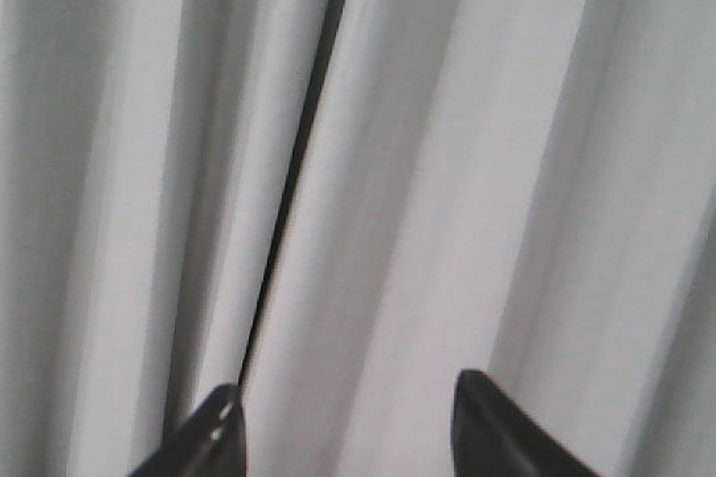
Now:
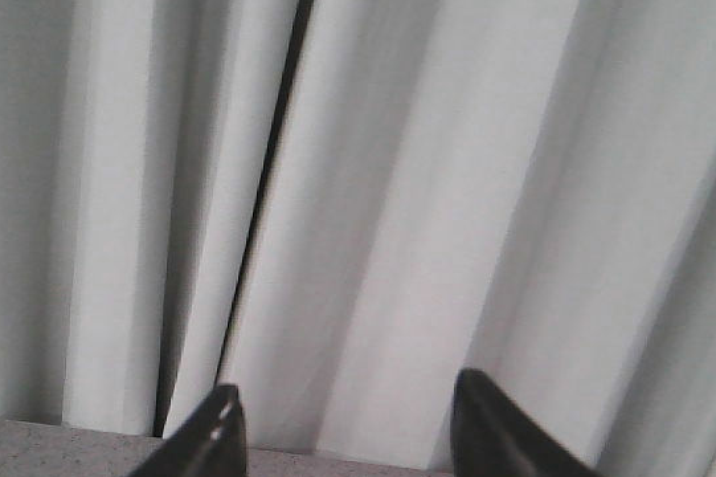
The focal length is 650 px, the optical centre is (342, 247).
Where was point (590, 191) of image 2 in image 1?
[575, 289]
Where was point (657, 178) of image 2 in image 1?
[636, 277]
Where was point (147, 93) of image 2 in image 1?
[157, 205]
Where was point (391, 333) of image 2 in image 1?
[388, 431]
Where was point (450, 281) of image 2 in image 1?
[445, 378]
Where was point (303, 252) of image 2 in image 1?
[302, 351]
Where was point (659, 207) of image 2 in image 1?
[641, 304]
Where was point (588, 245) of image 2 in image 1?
[576, 342]
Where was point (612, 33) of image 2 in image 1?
[584, 146]
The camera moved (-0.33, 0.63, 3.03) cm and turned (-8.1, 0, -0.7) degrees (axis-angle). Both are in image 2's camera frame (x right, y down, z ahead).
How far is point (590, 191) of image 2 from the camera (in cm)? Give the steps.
Match in image 1: (575, 289)
Lens distortion: small
Without the rotation = (575, 289) rotated by (8.1, 0, 0.7) degrees = (575, 200)
Disparity in x = 575 - 590 = -15 px
Pixels from centre = 575 - 342 = 233 px
Depth = (focal length * move right - pixels from centre * move ahead) / disparity = (650 * (-0.33) - 233 * 3.03) / (-15) = (-214.5 - 705.99) / (-15) = -920.49 / (-15) = 61.4 cm
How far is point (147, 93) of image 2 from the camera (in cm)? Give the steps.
Match in image 1: (157, 205)
Lens distortion: small
Without the rotation = (157, 205) rotated by (8.1, 0, 0.7) degrees = (154, 109)
Disparity in y = 109 - 93 = 16 px
Pixels from centre = 109 - 247 = -138 px
Depth = (focal length * move down - pixels from centre * move ahead) / disparity = (650 * 0.63 - (-138) * 3.03) / 16 = (409.5 - (-418.14)) / 16 = 827.64 / 16 = 51.7 cm
